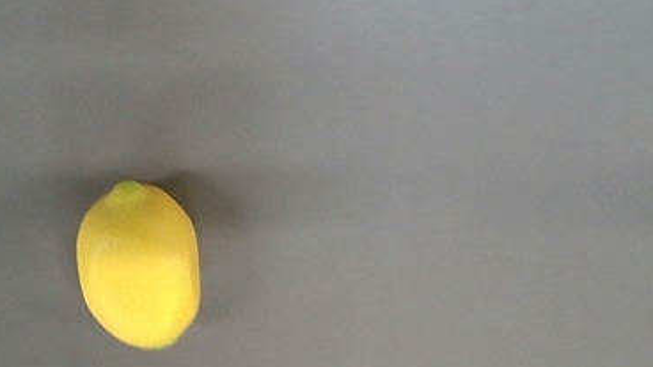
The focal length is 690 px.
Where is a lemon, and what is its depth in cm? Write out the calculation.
Location: (139, 259)
Edge pixels: (138, 183), (138, 346)
Span in the image = 346 − 183 = 163 px
Actual span ≈ 8.3 cm
Depth = focal length × actual span / span in the image = 690 × 8.3 / 163 = 35.1 cm
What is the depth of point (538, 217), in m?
0.384
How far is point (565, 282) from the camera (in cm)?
39.8
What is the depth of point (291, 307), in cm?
39.9
